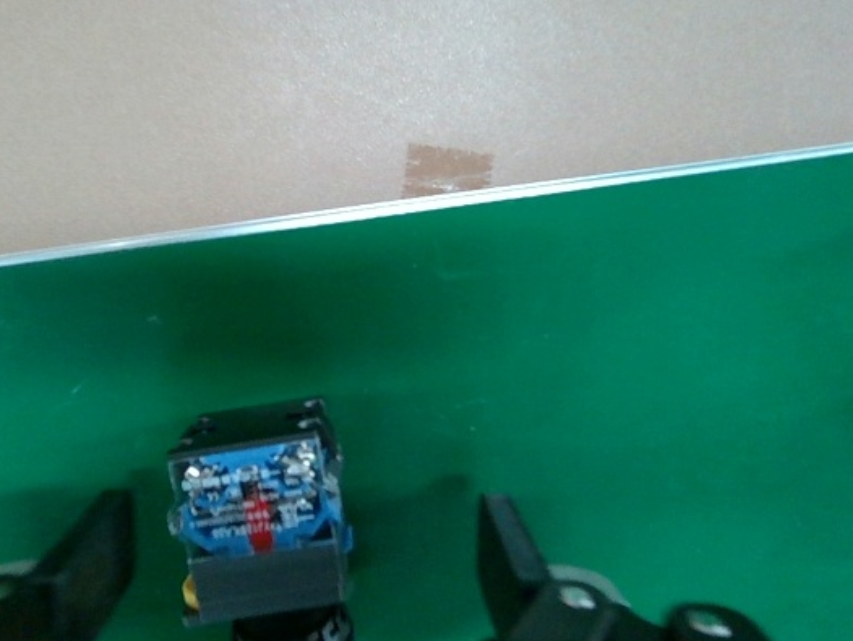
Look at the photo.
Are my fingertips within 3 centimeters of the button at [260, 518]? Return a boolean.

False

